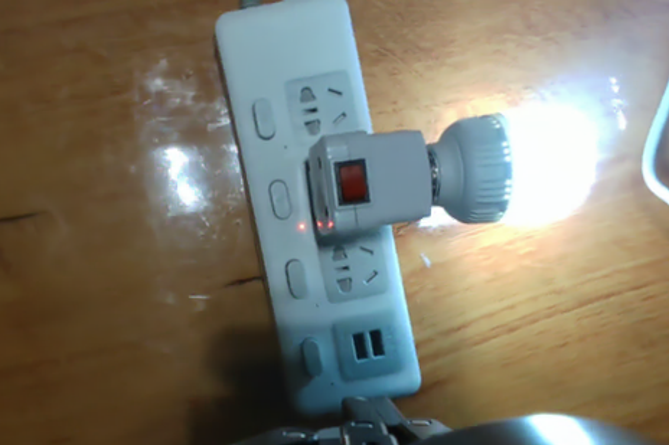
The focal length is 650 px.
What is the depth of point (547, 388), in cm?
38.2
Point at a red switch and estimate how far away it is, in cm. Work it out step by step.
Position in the image: (353, 180)
Endpoints: (350, 162), (355, 204)
Size in the image = sqrt((355 - 350)^2 + (204 - 162)^2) = 42 px
True size: about 1.8 cm
Depth = focal length * true size / size in the image = 650 * 1.8 / 42 = 27.9 cm
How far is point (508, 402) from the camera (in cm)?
38.0
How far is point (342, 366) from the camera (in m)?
0.342
